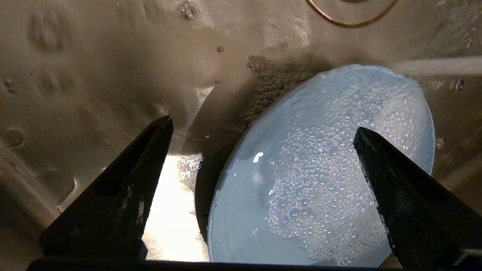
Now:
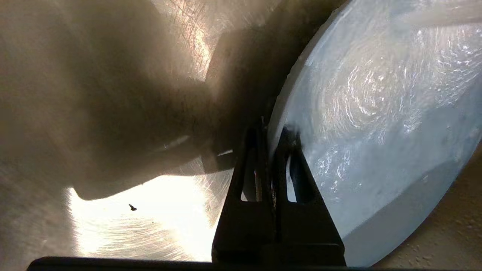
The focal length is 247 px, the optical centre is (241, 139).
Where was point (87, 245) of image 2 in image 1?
[155, 224]
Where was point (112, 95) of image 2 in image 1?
[190, 107]
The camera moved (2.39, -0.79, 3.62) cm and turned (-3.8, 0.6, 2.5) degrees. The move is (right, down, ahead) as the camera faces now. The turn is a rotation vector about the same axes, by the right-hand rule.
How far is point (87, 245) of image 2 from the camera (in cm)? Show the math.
Match in image 1: (155, 224)
Lens distortion: small
Corrected for the turn = (155, 224) rotated by (3.8, -0.6, -2.5) degrees = (157, 210)
Disparity in x = 157 - 87 = 70 px
Pixels from centre = 157 - 241 = -84 px
Depth = (focal length * move right - pixels from centre * move ahead) / disparity = (247 * 2.39 - (-84) * 3.62) / 70 = (590.33 - (-304.08)) / 70 = 894.41 / 70 = 12.8 cm
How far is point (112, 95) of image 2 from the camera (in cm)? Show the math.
Match in image 1: (190, 107)
Lens distortion: small
Corrected for the turn = (190, 107) rotated by (3.8, -0.6, -2.5) degrees = (185, 92)
Disparity in x = 185 - 112 = 73 px
Pixels from centre = 185 - 241 = -56 px
Depth = (focal length * move right - pixels from centre * move ahead) / disparity = (247 * 2.39 - (-56) * 3.62) / 73 = (590.33 - (-202.72)) / 73 = 793.05 / 73 = 10.9 cm
